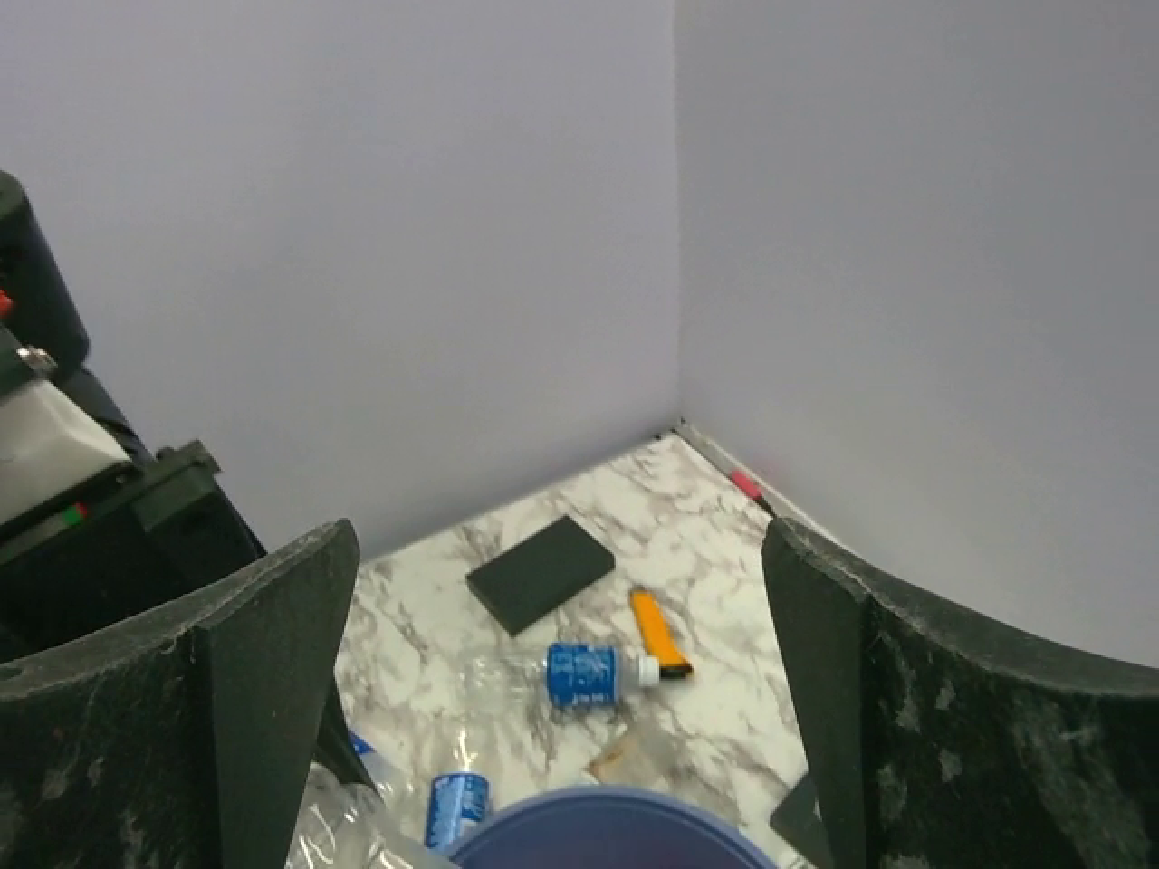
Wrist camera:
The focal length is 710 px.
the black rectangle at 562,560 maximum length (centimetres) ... 15.8
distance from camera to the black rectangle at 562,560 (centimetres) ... 88.7
